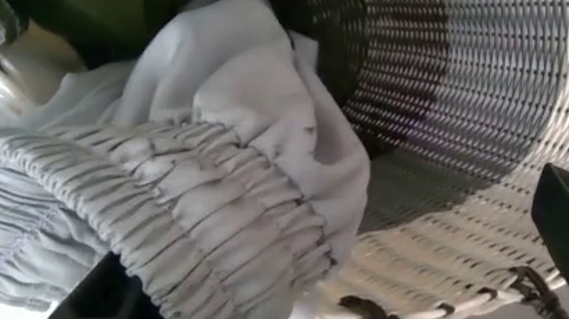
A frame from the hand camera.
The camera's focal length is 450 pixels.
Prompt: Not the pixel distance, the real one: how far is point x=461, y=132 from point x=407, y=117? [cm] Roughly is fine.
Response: 8 centimetres

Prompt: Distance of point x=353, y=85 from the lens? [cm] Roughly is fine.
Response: 64 centimetres

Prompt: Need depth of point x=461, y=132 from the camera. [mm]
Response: 530 millimetres

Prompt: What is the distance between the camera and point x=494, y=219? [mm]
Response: 381 millimetres

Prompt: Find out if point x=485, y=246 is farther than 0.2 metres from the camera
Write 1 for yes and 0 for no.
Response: 1

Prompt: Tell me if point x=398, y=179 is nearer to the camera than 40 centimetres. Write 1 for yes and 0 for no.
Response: 0

